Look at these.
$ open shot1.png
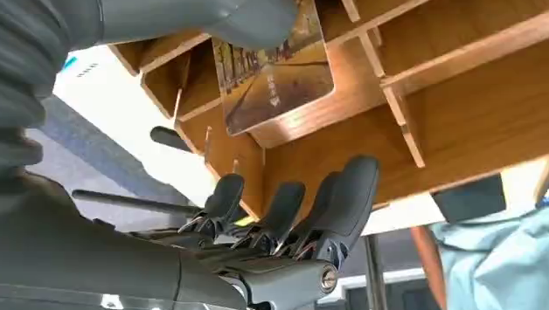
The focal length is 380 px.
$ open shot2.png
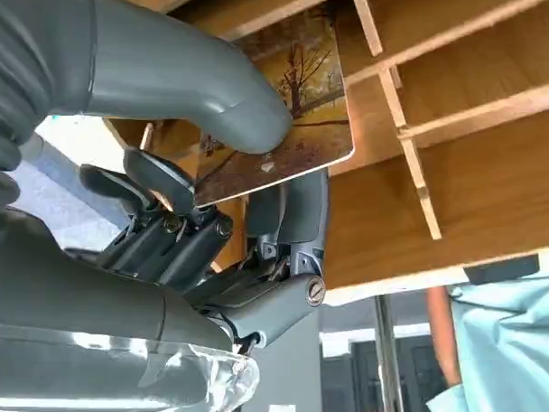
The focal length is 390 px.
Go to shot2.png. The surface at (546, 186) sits 6 inches from the camera.
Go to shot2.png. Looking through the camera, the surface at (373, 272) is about 7 inches away.
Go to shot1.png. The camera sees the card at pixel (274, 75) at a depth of 7 inches.
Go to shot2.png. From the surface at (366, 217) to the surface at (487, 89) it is 3 inches.
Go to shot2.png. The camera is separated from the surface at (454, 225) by 7 inches.
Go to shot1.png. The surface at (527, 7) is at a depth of 6 inches.
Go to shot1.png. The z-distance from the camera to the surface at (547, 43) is 7 inches.
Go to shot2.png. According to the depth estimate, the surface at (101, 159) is 11 inches from the camera.
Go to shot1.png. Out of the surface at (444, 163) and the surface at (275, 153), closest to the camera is the surface at (444, 163).
